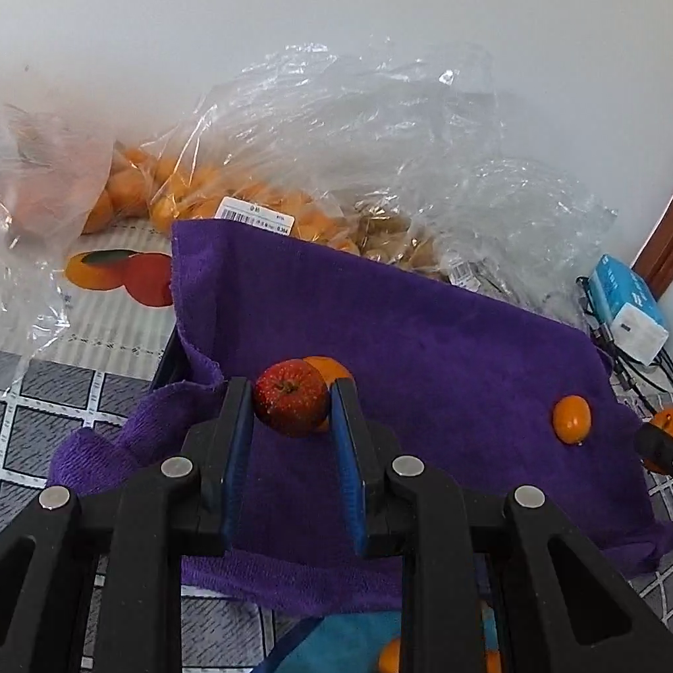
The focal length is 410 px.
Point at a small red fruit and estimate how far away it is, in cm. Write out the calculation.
Position in the image: (290, 405)
Edge pixels: (290, 359), (290, 437)
Span in pixels = 437 - 359 = 78 px
Actual span: about 2.2 cm
Depth = focal length * actual span / span in pixels = 410 * 2.2 / 78 = 11.6 cm
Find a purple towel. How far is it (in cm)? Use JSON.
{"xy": [415, 330], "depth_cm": 27.9}
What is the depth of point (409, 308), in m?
0.279
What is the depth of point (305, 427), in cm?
10.8
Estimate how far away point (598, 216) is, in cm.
29.9
